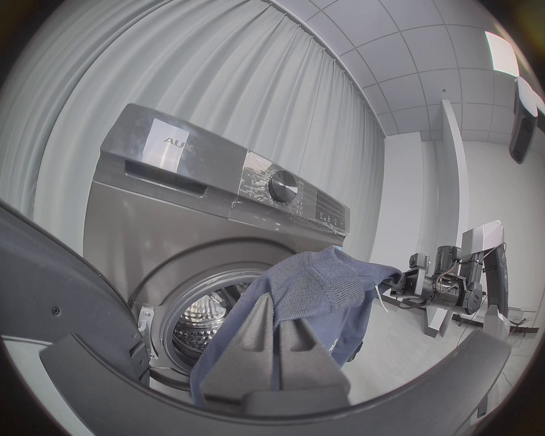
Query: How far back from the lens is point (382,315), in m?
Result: About 1.282m.
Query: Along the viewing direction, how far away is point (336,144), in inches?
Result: About 49.6in.
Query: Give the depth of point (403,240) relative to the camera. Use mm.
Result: About 1736mm.
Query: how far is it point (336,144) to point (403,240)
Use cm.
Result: About 177.7cm.
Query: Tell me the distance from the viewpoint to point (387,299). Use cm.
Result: About 166.0cm.
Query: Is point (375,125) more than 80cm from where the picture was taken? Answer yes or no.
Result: Yes.
